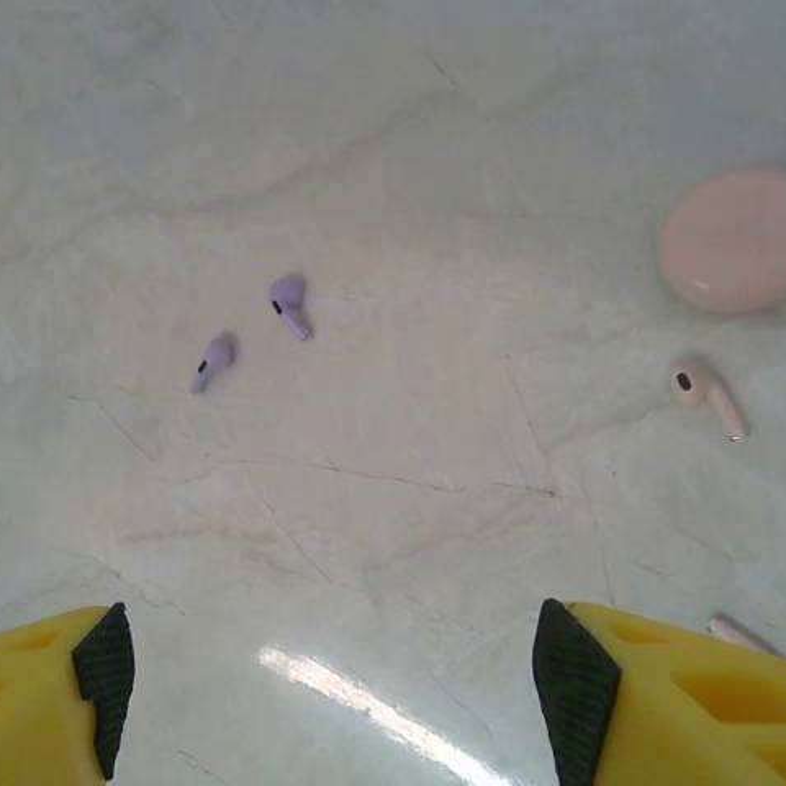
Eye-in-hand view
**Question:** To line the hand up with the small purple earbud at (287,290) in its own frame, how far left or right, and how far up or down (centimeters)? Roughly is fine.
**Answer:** Left by 2 cm / down by 2 cm

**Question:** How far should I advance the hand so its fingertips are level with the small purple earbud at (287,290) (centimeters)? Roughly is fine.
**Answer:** 24 cm

